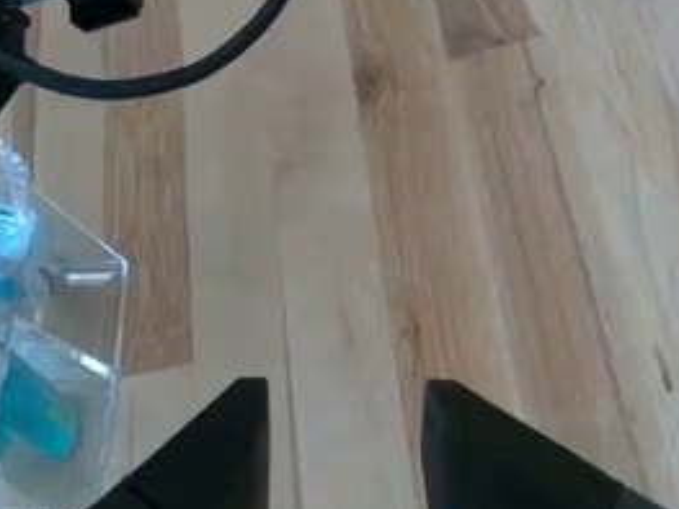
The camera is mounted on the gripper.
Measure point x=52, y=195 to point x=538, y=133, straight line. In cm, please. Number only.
24.0
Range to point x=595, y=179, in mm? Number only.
338
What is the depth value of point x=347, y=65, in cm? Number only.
39.7
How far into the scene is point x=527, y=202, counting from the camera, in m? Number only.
0.343
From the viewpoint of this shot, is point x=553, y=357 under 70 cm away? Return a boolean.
True
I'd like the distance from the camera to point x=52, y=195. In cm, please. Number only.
42.3
